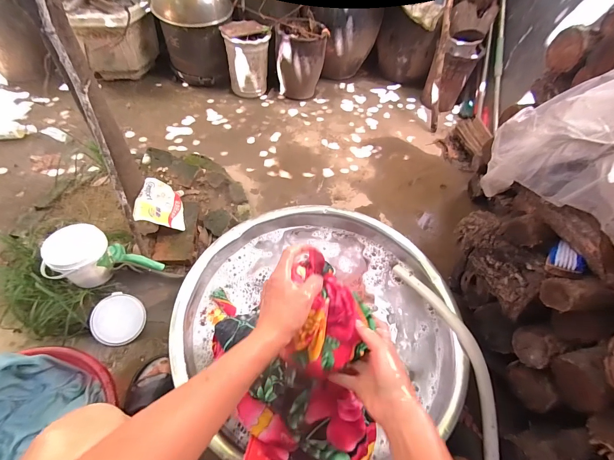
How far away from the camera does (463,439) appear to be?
645mm

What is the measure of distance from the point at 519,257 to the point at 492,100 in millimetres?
1026

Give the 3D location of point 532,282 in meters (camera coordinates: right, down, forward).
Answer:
(0.459, 0.106, 0.603)

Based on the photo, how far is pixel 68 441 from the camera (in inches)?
10.83

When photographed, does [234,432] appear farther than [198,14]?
No

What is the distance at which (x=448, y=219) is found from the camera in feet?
3.691

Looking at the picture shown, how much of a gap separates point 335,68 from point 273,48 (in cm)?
32.9

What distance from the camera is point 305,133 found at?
1.373 metres

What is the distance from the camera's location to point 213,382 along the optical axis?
29.9 cm

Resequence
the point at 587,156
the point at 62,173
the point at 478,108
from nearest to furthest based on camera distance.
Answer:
the point at 587,156
the point at 62,173
the point at 478,108

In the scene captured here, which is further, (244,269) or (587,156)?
(244,269)

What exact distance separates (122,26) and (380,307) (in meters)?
1.587

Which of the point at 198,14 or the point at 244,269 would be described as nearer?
the point at 244,269

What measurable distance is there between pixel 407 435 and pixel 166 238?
805 millimetres

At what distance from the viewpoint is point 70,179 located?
1.033 metres

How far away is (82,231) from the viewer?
0.733m

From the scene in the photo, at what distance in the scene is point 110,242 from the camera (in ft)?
2.789

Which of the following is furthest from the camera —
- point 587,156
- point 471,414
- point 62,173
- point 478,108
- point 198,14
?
point 478,108

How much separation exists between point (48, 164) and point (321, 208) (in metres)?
1.074

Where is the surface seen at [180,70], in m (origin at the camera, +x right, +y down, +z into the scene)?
(-0.619, -0.778, 1.451)

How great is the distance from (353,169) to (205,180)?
60.2cm

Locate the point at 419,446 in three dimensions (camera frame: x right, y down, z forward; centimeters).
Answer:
(11.7, 22.5, 30.9)

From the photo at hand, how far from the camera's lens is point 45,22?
55.7cm
